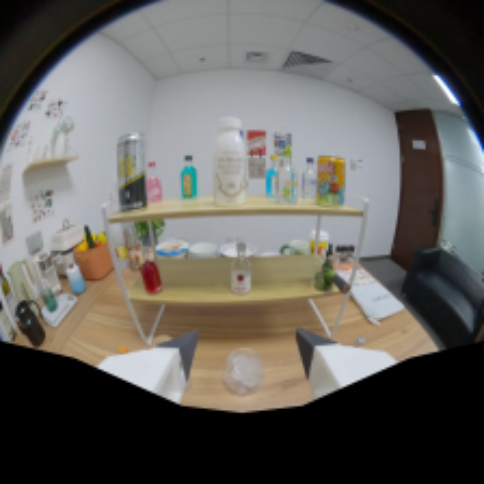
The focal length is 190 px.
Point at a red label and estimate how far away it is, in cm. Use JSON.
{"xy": [240, 277], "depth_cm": 34.4}
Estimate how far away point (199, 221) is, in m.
2.142
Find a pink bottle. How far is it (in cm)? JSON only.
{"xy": [154, 182], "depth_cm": 38.1}
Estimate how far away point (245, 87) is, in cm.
161.0
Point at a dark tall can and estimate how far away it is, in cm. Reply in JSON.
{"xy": [130, 171], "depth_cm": 26.2}
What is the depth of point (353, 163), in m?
1.947
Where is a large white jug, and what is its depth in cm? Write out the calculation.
Location: (230, 163)
Edges: (214, 159), (245, 159)
Apparent size = 245 − 214 = 31 px
Physical size ≈ 4.8 cm
Distance from the camera = focal length × physical size ÷ apparent size = 190 × 4.8 ÷ 31 = 29.4 cm
